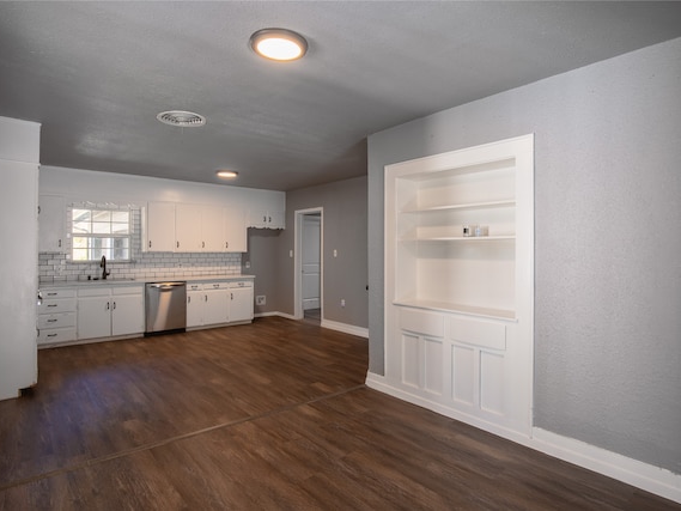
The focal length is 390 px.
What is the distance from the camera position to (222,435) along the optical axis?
278cm

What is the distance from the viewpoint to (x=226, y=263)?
723cm

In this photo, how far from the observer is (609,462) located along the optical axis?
229 centimetres

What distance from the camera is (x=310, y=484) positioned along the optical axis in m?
2.21

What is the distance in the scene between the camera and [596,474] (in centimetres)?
229

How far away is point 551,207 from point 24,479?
3561mm

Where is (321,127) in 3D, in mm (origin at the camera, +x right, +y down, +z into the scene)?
(-173, -1169, 3601)

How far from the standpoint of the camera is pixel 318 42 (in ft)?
6.96

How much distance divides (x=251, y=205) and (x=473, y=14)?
5772mm

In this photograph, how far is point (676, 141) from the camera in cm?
209

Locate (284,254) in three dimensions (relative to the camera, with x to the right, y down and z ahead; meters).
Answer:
(-1.09, -0.02, 7.65)

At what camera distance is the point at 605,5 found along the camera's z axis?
5.89 ft

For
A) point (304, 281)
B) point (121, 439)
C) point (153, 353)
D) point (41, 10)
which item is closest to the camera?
point (41, 10)

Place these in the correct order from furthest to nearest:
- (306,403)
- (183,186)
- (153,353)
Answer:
(183,186) → (153,353) → (306,403)

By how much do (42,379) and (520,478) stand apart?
4366mm

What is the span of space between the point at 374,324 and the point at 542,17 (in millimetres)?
2674

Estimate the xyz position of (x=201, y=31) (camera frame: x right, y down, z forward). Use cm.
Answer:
(-71, -115, 204)

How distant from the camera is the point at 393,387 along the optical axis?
11.6 feet

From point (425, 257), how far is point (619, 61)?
2.00 m

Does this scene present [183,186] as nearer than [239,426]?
No

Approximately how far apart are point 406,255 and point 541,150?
1.44 meters

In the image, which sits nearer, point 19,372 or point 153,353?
point 19,372

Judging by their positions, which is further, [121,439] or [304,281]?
[304,281]
